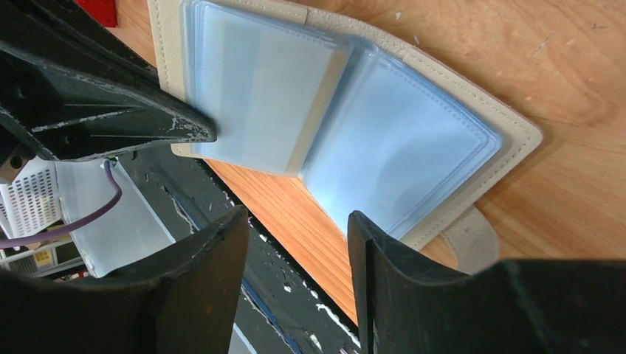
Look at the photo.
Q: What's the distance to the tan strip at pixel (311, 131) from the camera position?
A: Roughly 165 mm.
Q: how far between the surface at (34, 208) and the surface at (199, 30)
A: Roughly 855 mm.
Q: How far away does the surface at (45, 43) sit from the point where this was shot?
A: Roughly 120 mm.
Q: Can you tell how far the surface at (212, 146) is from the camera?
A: Roughly 173 mm.
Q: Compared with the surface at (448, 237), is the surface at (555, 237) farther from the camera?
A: No.
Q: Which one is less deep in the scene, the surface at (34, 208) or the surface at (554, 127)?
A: The surface at (554, 127).
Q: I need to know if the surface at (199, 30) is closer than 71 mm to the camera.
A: No.
